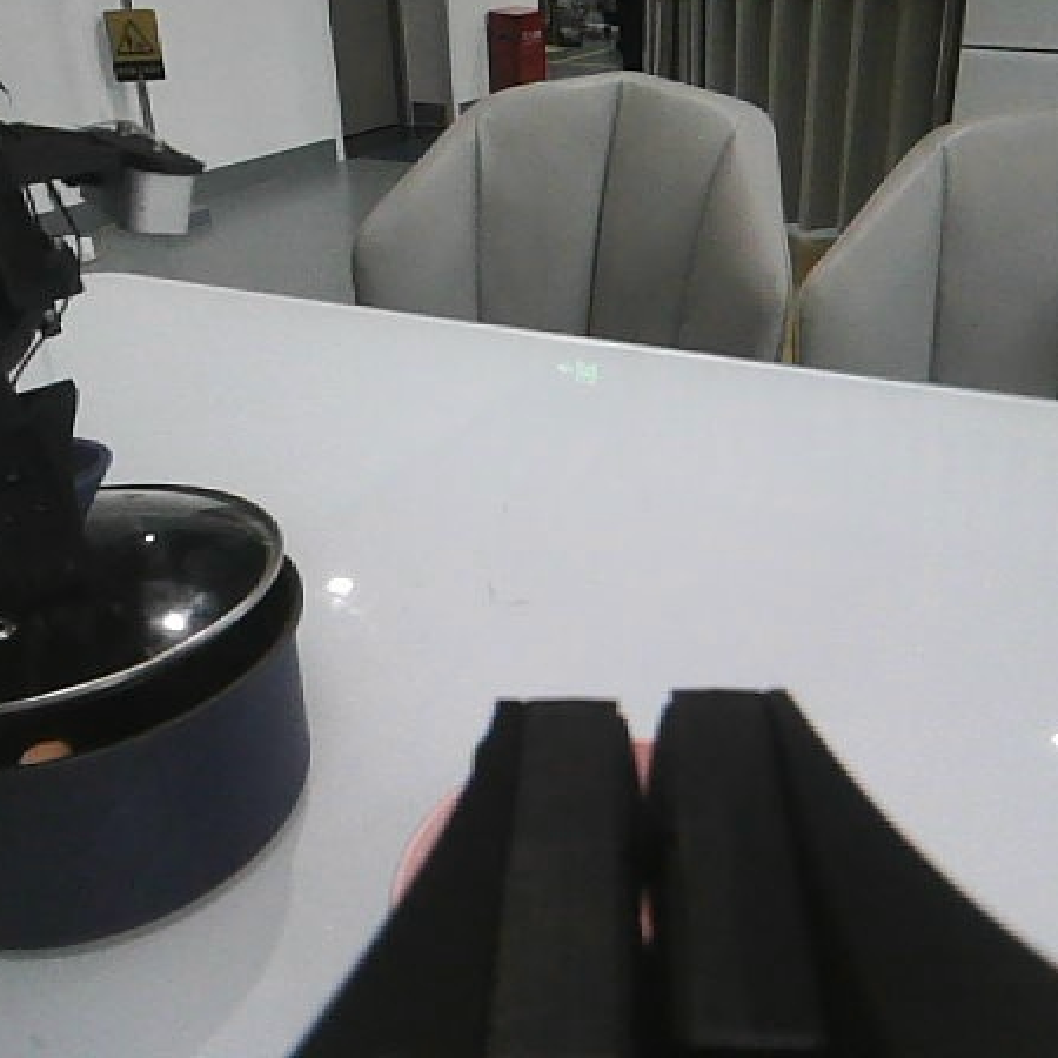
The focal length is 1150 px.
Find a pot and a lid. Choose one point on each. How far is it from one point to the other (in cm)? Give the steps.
Pot: at (88, 758), depth ≈ 36.7 cm
Lid: at (186, 558), depth ≈ 46.7 cm
Gap across the image ≈ 5.5 cm
Depth gap = 46.7 - 36.7 = 10.0 cm
Straight-line distance = √(gap across the image² + depth gap²) = √(5.5² + 10.0²) = 11.4 cm
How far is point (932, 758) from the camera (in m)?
0.50
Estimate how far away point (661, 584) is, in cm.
62.8
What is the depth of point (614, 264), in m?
1.26
